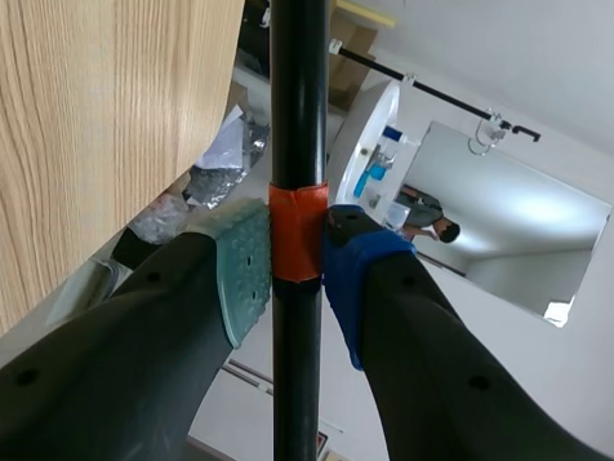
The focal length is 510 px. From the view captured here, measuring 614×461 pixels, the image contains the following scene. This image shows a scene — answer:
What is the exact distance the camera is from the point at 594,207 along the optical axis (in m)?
2.180

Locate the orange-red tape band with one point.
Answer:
(298, 233)

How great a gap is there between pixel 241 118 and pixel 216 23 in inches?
63.80

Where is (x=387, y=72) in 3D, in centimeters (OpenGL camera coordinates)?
(24.2, 47.3, -148.4)

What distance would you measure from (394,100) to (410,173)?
38.4cm

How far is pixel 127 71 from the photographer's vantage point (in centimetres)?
30.5

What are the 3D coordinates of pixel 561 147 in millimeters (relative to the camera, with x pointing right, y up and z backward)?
(1170, 379, -2218)

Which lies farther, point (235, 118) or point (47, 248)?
point (235, 118)

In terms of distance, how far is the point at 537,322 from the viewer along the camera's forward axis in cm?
216.4

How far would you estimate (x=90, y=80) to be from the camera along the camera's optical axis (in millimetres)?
279

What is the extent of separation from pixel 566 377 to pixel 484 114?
52.44 inches

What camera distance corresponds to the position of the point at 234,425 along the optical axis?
86.94 inches

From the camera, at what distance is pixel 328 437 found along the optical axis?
2.212m

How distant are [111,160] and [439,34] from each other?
191.0 cm

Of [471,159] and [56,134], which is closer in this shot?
[56,134]

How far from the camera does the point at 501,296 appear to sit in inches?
86.36

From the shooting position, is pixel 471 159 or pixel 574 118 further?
pixel 471 159

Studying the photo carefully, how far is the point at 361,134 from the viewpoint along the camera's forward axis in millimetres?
1916
